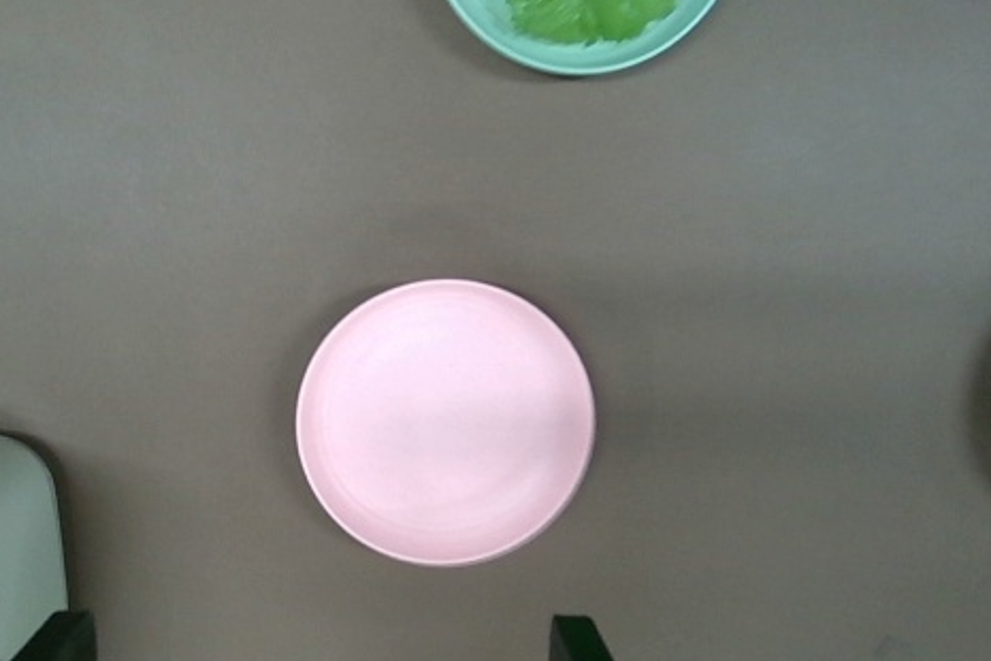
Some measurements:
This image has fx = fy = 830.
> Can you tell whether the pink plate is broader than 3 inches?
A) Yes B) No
A
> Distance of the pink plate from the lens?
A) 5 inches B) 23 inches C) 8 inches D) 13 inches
B
